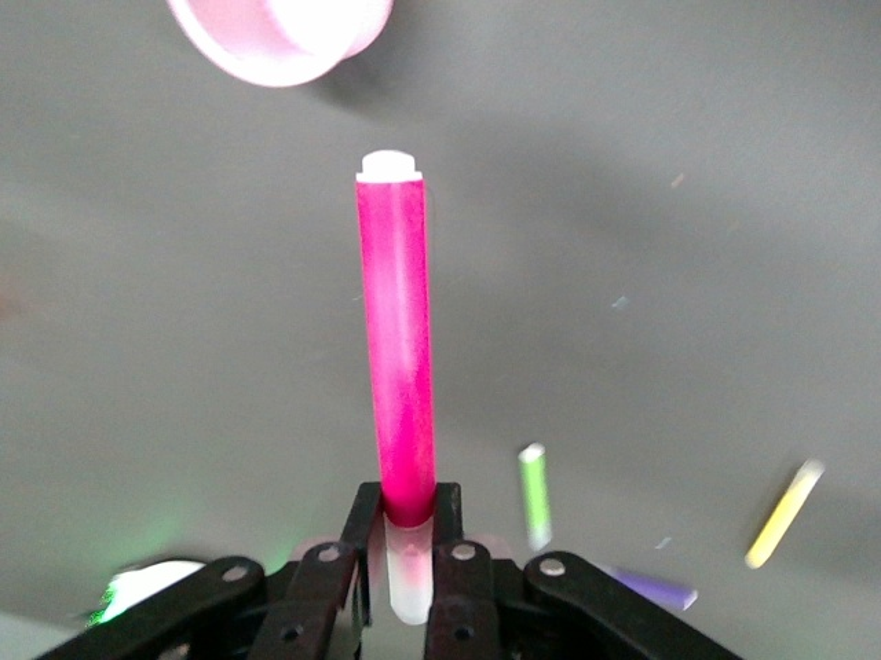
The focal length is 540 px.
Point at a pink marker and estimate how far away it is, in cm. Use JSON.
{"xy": [397, 358], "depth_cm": 12.7}
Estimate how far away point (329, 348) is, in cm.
45.3
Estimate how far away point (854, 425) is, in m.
0.456
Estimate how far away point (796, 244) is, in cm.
37.5
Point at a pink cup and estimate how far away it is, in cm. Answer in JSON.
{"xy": [284, 36], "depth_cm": 32.2}
